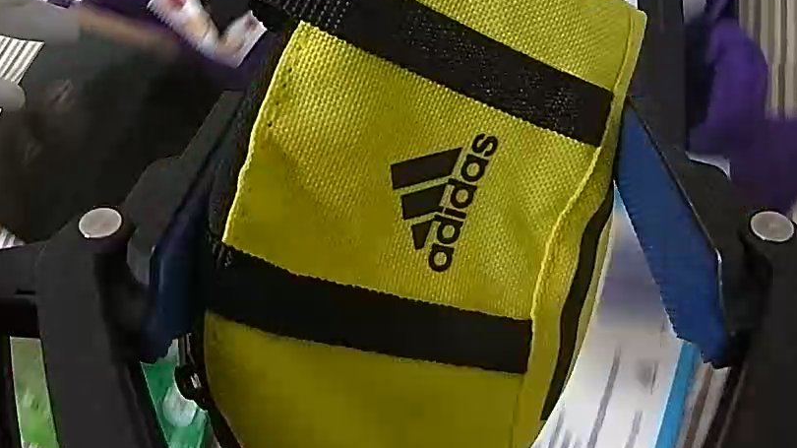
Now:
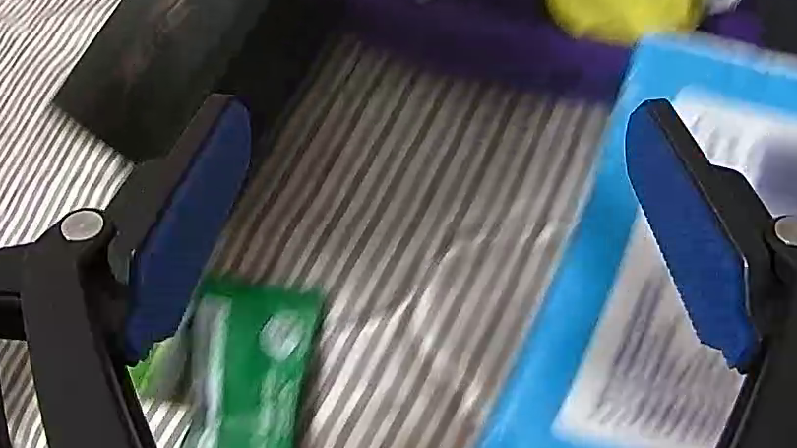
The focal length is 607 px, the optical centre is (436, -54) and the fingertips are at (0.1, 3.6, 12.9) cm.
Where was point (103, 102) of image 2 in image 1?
[3, 187]
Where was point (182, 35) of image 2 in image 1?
[69, 125]
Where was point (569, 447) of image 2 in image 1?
out of view
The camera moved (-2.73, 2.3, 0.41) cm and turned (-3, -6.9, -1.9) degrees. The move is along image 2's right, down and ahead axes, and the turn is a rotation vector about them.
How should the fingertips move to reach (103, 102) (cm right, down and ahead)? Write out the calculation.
Match in image 1: (3, 187)
Lens distortion: too large to triangulate
Estimated depth: about 22.1 cm
Right of the camera: about -14.0 cm
Down from the camera: about 6.5 cm
Offset = (right, down, depth) - fingertips = (-14.0, 6.5, 22.1) - (0.1, 3.6, 12.9) = (-14.1, 2.9, 9.2) cm
Is that point where the fingertips would close? no
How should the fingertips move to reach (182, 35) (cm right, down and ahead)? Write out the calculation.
Match in image 1: (69, 125)
Lens distortion: too large to triangulate
Estimated depth: about 23.6 cm
Right of the camera: about -10.6 cm
Down from the camera: about 3.7 cm
Offset = (right, down, depth) - fingertips = (-10.6, 3.7, 23.6) - (0.1, 3.6, 12.9) = (-10.7, 0.1, 10.7) cm
Is that point where the fingertips would close? no
